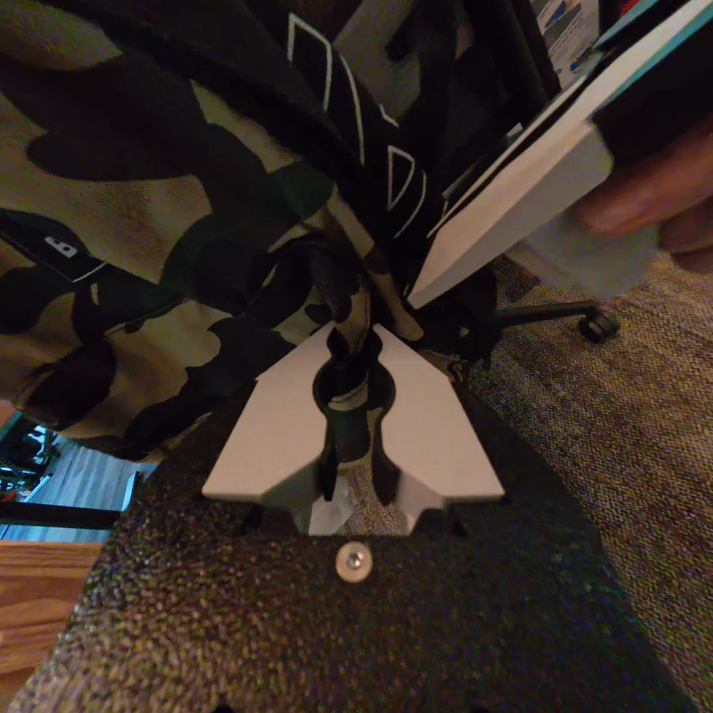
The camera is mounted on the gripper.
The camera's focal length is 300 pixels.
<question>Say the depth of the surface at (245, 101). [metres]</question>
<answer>Approximately 0.08 metres.</answer>
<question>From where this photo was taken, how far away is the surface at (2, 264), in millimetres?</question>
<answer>Estimated at 145 millimetres.</answer>
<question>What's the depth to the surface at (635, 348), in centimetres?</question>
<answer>I'd say 62 centimetres.</answer>
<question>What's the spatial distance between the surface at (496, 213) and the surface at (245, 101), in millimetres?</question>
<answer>~76 millimetres</answer>
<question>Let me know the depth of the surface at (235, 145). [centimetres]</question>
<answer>Depth: 9 centimetres.</answer>
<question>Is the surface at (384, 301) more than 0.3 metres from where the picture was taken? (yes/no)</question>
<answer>no</answer>
